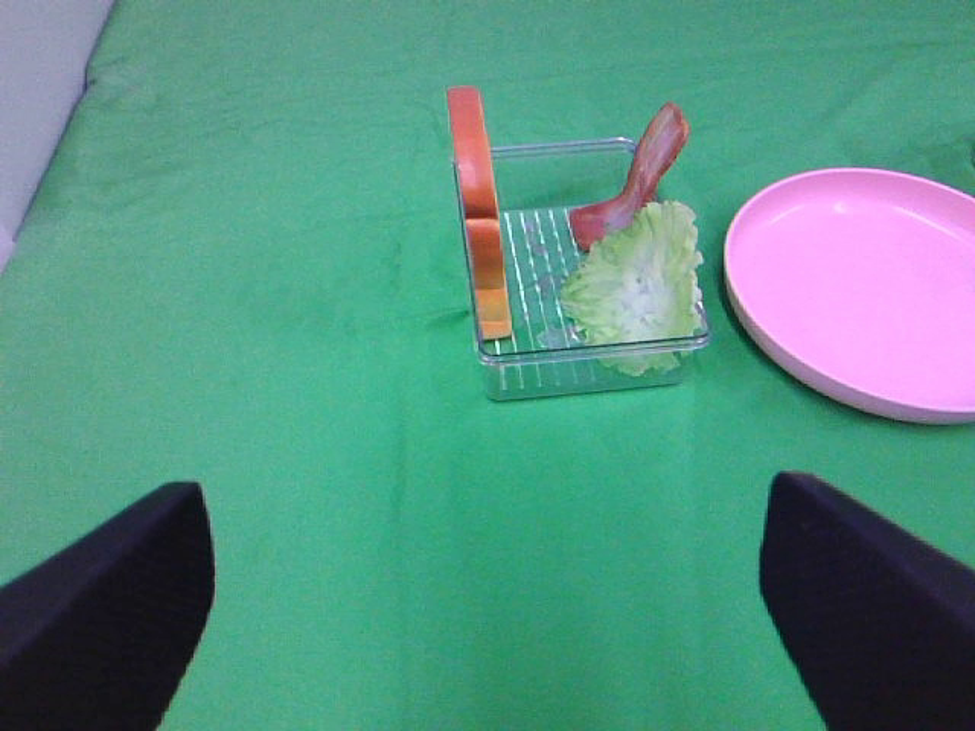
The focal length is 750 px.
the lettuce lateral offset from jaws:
4.0 inches to the right
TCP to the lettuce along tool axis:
14.2 inches
